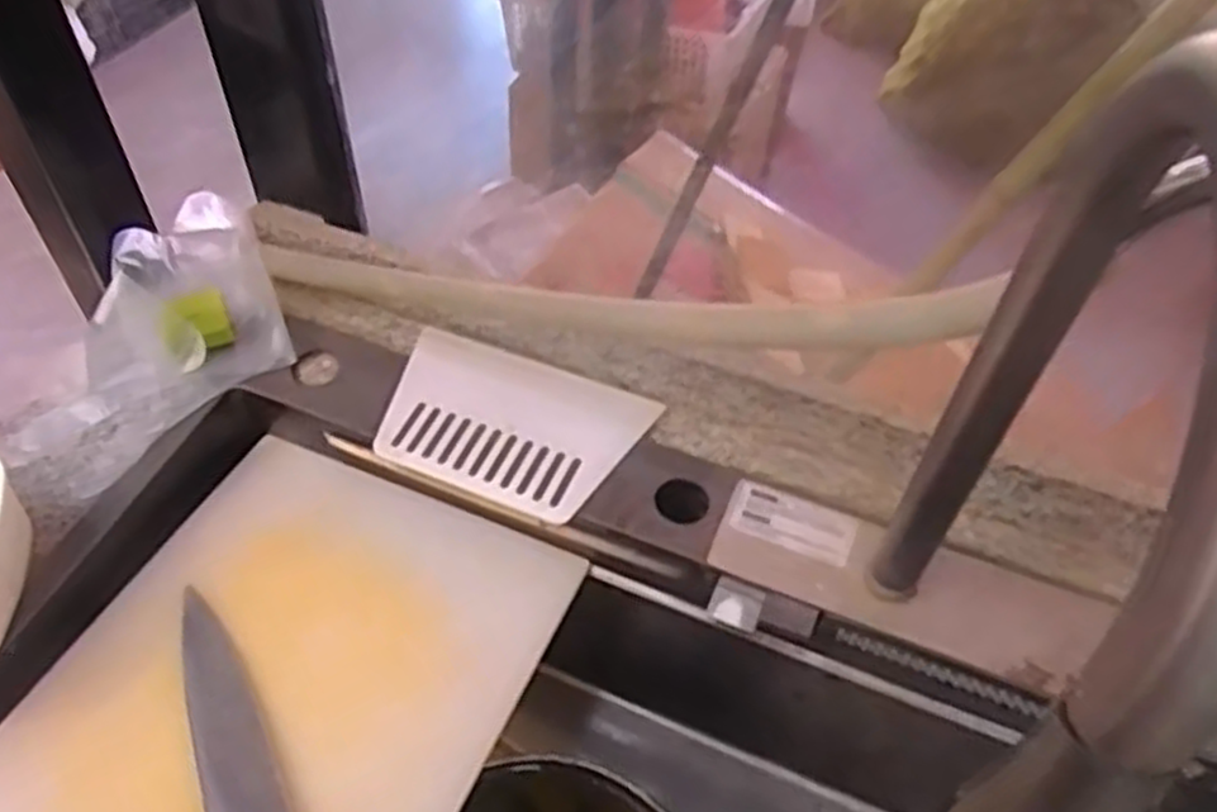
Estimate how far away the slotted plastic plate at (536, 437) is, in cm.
68.1
